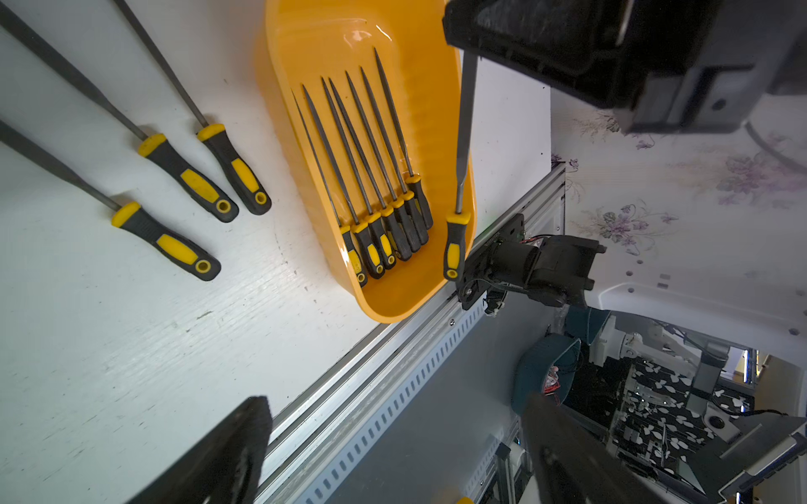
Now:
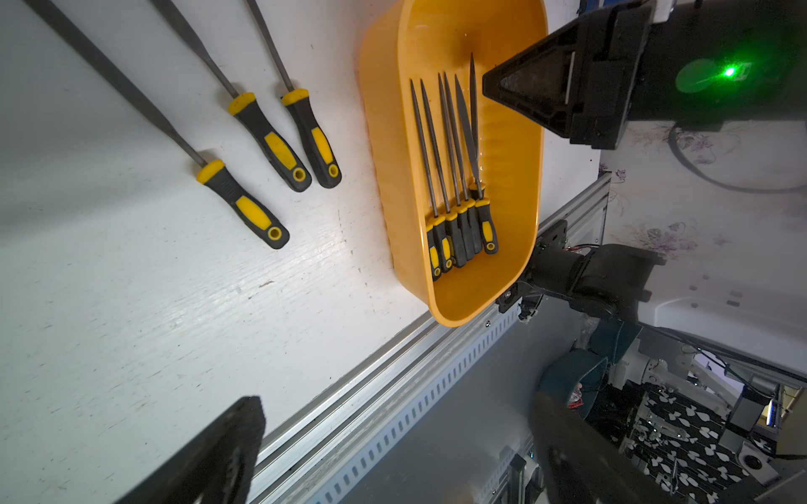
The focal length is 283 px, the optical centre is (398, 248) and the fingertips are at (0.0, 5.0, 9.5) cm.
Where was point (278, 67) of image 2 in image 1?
[188, 105]
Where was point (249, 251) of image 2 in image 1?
[181, 286]
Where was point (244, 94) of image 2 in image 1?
[153, 136]
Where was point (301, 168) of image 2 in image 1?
[224, 200]
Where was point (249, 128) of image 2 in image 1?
[163, 168]
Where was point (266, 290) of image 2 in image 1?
[205, 320]
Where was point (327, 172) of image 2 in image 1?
[253, 200]
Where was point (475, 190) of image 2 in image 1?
[412, 183]
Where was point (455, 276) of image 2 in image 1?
[401, 271]
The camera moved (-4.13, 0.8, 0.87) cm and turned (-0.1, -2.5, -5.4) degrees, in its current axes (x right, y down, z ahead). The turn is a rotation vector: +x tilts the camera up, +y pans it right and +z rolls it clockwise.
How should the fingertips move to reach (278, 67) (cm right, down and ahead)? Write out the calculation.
Match in image 1: (188, 105)
Lens distortion: small
With the camera's turn undone = (188, 105) rotated by (0.1, 2.5, 5.4) degrees = (220, 91)
Disparity in x = 220 − 278 = -58 px
Pixels from centre = 220 − 398 = -178 px
Depth = (focal length × move right − pixels from centre × move ahead) / disparity = (283 × (-4.13) − (-178) × 0.87) / (-58) = (-1168.79 − (-154.86)) / (-58) = -1013.93 / (-58) = 17.5 cm
Right of the camera ≈ -7.5 cm
Down from the camera ≈ -10.4 cm
From the fingertips = (right, down, depth) − fingertips = (-7.5, -10.4, 17.5) − (0.0, 5.0, 9.5) = (-7.5, -15.4, 8.0) cm
If I closed now, would that point be between the fingertips? no
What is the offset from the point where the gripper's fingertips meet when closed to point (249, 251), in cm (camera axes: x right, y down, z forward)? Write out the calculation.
Match in image 1: (181, 286)
Lens distortion: small
With the camera's turn undone = (181, 286) rotated by (0.1, 2.5, 5.4) degrees = (198, 265)
Disparity in x = 198 − 249 = -51 px
Pixels from centre = 198 − 398 = -200 px
Depth = (focal length × move right − pixels from centre × move ahead) / disparity = (283 × (-4.13) − (-200) × 0.87) / (-51) = (-1168.79 − (-174)) / (-51) = -994.79 / (-51) = 19.5 cm
Right of the camera = (x − centre x) × depth / focal length = (249 − 398) × 19.5 / 283 = -10.3 cm
Down from the camera = (y − centre y) × depth / focal length = (251 − 248) × 19.5 / 283 = 0.2 cm
From the fingertips = (right, down, depth) − fingertips = (-10.3, 0.2, 19.5) − (0.0, 5.0, 9.5) = (-10.3, -4.8, 10.0) cm
If I closed now, would that point be between the fingertips? no
